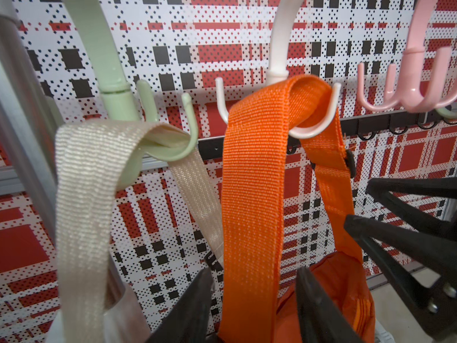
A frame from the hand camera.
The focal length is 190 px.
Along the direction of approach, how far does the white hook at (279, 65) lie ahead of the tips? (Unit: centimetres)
approximately 7.2 cm
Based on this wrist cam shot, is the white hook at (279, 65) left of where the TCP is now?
no
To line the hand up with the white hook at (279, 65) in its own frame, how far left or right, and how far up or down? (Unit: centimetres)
right 1.7 cm, then up 8.8 cm
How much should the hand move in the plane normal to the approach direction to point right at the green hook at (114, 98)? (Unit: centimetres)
left 7.1 cm, then up 7.4 cm
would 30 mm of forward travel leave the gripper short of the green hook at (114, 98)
yes
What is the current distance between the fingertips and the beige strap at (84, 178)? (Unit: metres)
approximately 0.081 m
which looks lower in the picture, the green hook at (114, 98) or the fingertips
the fingertips
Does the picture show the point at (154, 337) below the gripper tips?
yes
